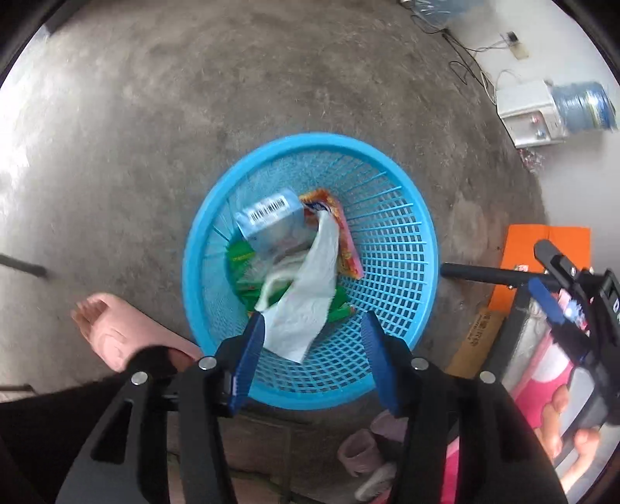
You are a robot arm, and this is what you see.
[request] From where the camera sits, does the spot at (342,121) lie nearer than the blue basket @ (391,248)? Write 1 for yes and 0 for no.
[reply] 0
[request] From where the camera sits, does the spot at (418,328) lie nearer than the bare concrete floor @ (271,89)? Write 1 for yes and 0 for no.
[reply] 1
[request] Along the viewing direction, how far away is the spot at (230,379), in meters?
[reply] 0.071 meters
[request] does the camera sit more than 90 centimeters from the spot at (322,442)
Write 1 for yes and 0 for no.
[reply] 0
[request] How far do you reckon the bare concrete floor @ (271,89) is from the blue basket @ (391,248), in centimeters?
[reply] 33.8 centimeters
